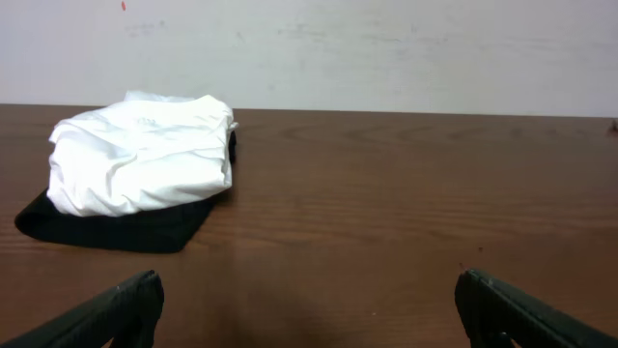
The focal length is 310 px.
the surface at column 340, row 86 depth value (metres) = 0.594
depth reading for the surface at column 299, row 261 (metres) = 0.307
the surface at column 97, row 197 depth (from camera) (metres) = 0.285
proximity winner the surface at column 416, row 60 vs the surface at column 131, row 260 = surface at column 131, row 260
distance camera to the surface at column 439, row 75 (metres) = 0.605
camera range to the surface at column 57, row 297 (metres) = 0.255
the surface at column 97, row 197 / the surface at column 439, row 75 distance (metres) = 0.588
